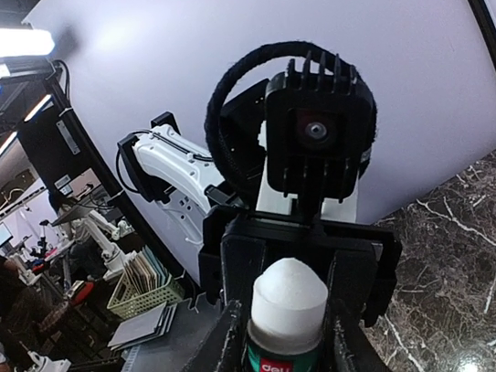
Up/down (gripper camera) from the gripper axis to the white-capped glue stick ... up
